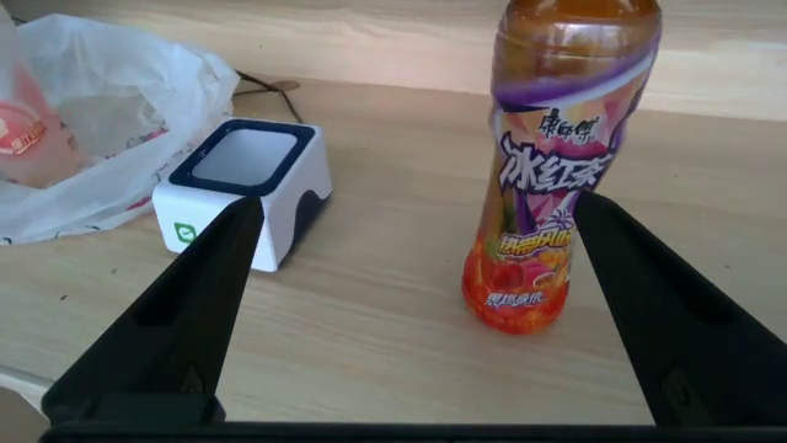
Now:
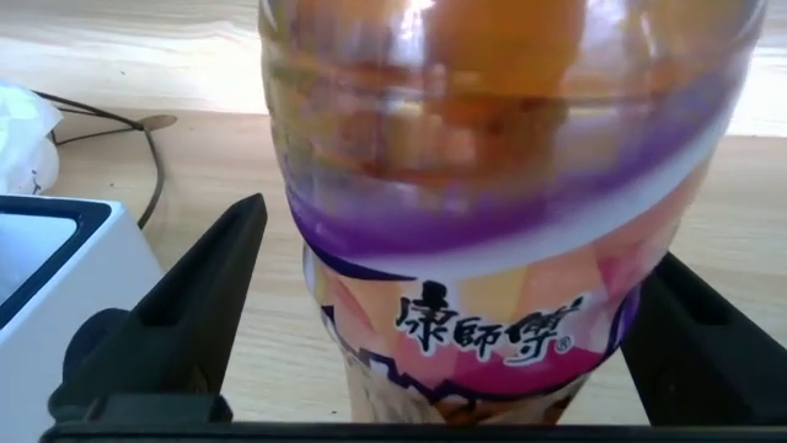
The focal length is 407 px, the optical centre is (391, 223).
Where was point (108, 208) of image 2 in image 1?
[313, 130]
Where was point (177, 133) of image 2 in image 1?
[306, 94]
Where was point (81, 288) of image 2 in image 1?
[303, 175]
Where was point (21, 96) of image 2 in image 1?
[219, 61]
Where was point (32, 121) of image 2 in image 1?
[228, 78]
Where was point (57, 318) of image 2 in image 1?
[295, 188]
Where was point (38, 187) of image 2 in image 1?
hidden
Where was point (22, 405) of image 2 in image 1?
[282, 231]
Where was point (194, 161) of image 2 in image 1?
[322, 116]
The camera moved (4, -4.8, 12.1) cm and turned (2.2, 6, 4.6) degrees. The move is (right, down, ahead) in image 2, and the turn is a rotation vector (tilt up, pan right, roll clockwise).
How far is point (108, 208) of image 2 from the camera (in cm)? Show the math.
Same point in image 1: (313, 130)
Lens distortion: small
With the camera's turn undone = (313, 130) rotated by (-2.2, -6, -4.6) degrees = (262, 152)
Shift in x = 262 - 108 = 154 px
Pixels from centre = 262 - 391 = -129 px
Depth = (focal length · move right - pixels from centre · move ahead) / shift = (407 · 4 - (-129) · 12.1) / 154 = (1628 - (-1560.9)) / 154 = 3188.9 / 154 = 20.7 cm
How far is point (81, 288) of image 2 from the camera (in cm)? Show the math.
Same point in image 1: (303, 175)
Lens distortion: small
With the camera's turn undone = (303, 175) rotated by (-2.2, -6, -4.6) degrees = (255, 199)
Shift in x = 255 - 81 = 174 px
Pixels from centre = 255 - 391 = -136 px
Depth = (focal length · move right - pixels from centre · move ahead) / shift = (407 · 4 - (-136) · 12.1) / 174 = (1628 - (-1645.6)) / 174 = 3273.6 / 174 = 18.8 cm
